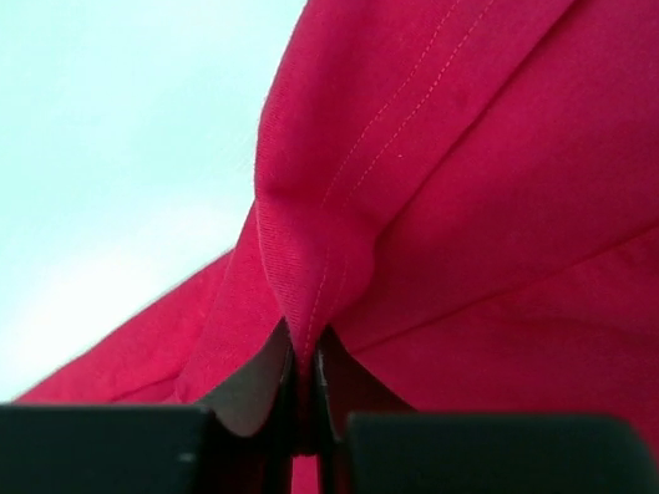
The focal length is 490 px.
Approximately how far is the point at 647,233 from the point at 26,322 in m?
0.259

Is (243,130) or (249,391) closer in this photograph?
(249,391)

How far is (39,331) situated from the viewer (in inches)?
9.13

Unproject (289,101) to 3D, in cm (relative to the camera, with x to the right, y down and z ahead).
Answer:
(-1.2, -4.2, 14.2)

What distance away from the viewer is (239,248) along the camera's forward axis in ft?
0.580

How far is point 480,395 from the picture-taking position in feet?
0.485

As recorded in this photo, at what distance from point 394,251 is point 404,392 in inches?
1.80

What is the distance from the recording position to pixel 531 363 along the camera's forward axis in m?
0.141

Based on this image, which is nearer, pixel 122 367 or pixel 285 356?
pixel 285 356

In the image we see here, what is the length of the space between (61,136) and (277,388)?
176 millimetres

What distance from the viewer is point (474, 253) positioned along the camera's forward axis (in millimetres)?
141

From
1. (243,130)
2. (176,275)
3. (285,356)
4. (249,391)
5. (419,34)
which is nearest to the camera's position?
(249,391)

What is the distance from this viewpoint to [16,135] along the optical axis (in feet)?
0.717

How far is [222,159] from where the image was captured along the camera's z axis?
7.06 inches

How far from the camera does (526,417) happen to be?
0.110 ft

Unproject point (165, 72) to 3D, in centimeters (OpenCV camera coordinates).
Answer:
(-6.2, -6.6, 18.3)

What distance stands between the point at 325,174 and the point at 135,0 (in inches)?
4.30

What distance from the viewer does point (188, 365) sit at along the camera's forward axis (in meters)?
0.191

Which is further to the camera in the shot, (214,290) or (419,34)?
(214,290)

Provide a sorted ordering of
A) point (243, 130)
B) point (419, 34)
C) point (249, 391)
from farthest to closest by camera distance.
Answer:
1. point (243, 130)
2. point (419, 34)
3. point (249, 391)

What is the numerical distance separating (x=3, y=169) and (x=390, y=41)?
0.637 feet

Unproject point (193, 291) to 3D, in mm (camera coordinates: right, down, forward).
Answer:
(-53, 18, 189)

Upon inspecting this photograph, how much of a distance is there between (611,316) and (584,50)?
7.0 centimetres
